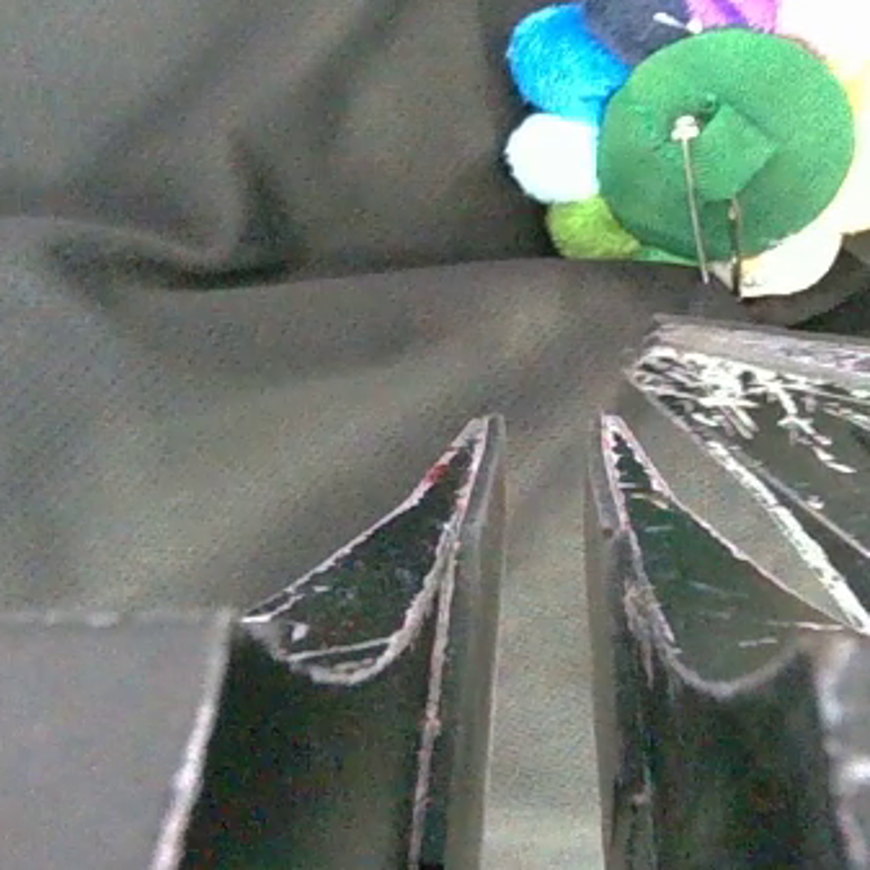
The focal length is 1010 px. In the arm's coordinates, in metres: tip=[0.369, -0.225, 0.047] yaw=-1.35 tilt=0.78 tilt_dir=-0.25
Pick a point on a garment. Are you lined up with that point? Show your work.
Garment: pixel (101, 3)
Spot straight below the gripper: (470, 388)
Offset right in the image ≈ -0.054 m
Offset up in the image ≈ 0.063 m
Image right, in the arm's axes = (cos(yaw), sin(yaw)) = (cos(-1.35), sin(-1.35)) = (0.219, -0.976)
Image up, in the arm's axes = (-sin(yaw), cos(yaw)) = (0.976, 0.219)
Move = offset right * image right + offset up * image up = -0.054 * (0.219, -0.976) + 0.063 * (0.976, 0.219) = (0.050, 0.067) m
Target = tip + move = (0.369, -0.225) + (0.050, 0.067) = (0.419, -0.158) m
Length of the move = sqrt(0.050^2 + 0.067^2) = 0.084 m
Lined up (within 0.02 m)? 0.084 >= 0.02, so no
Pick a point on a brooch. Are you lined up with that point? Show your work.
Brooch: pixel (734, 132)
Spot straight below the gripper: (470, 388)
Offset right in the image ≈ 0.033 m
Offset up in the image ≈ 0.044 m
Image right, in the arm's axes = (cos(yaw), sin(yaw)) = (cos(-1.35), sin(-1.35)) = (0.219, -0.976)
Image up, in the arm's axes = (-sin(yaw), cos(yaw)) = (0.976, 0.219)
Move = offset right * image right + offset up * image up = 0.033 * (0.219, -0.976) + 0.044 * (0.976, 0.219) = (0.050, -0.023) m
Target = tip + move = (0.369, -0.225) + (0.050, -0.023) = (0.419, -0.248) m
Length of the move = sqrt(0.050^2 + (-0.023)^2) = 0.055 m
Lined up (within 0.02 m)? 0.055 >= 0.02, so no
